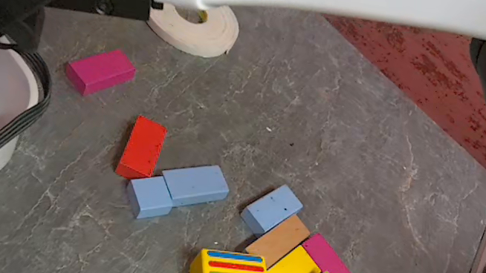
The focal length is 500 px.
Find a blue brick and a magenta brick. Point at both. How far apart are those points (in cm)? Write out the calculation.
Blue brick: at (279, 203), depth ≈ 48.2 cm
Magenta brick: at (102, 70), depth ≈ 47.8 cm
Difference across the image ≈ 20.7 cm
Depth difference = 48.2 - 47.8 = 0.4 cm
Total distance = √(difference across the image² + depth difference²) = √(20.7² + 0.4²) = 20.7 cm
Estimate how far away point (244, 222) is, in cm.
47.1
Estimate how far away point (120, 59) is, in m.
0.498
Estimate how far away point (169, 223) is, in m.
0.434
